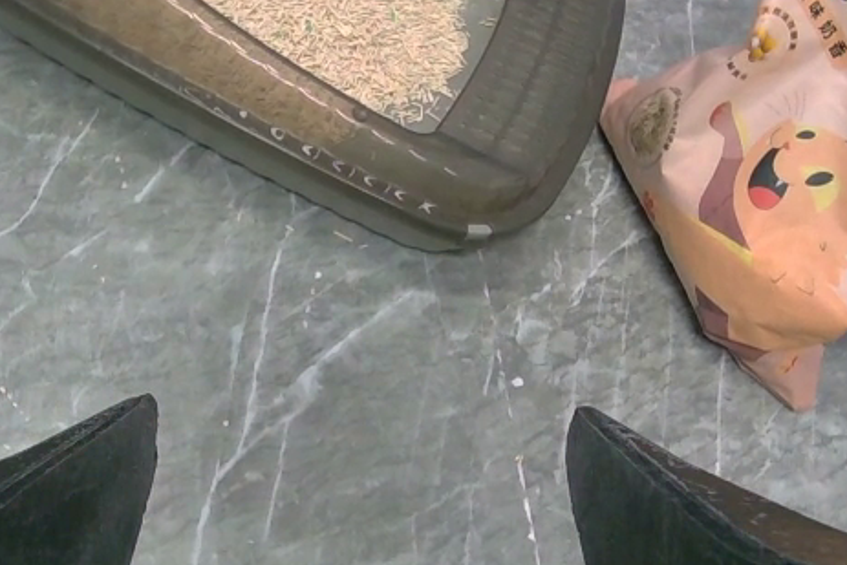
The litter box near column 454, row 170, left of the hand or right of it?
To center on the litter box near column 454, row 170, the arm must translate right.
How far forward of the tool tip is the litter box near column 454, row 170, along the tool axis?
Moving straight along its axis, the tool tip reaches the level of the litter box near column 454, row 170 after 194 mm.
